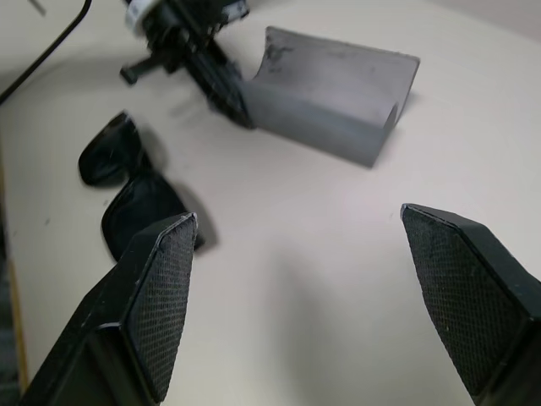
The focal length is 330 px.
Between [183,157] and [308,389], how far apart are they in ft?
0.587

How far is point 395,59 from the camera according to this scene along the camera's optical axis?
0.271 metres

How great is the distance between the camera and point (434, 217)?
8.3 cm

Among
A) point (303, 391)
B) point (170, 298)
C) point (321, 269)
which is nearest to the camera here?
point (170, 298)

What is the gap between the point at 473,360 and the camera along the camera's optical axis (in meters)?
0.067

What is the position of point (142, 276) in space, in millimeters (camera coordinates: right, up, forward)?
(-24, -14, 64)

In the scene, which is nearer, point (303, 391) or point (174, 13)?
point (303, 391)

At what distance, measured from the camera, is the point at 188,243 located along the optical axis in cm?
9.1

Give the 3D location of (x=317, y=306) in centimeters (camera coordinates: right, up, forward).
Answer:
(2.7, -5.3, 17.1)

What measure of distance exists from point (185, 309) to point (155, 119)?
23.4 cm

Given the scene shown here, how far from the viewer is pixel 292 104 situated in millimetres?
248

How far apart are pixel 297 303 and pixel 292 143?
0.135 metres

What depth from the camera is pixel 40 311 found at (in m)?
0.173

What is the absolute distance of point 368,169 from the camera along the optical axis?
0.245m

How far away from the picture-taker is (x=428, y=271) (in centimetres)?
8.6

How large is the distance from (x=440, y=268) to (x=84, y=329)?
3.02 inches

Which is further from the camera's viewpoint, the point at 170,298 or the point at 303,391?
the point at 303,391

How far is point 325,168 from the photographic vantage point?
0.246 m

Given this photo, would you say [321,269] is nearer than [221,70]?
Yes

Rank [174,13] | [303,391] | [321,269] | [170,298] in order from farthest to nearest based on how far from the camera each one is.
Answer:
[174,13], [321,269], [303,391], [170,298]

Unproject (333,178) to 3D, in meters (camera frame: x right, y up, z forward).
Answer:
(0.049, 0.018, 0.239)

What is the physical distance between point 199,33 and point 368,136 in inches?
5.68

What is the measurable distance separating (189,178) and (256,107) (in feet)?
0.255
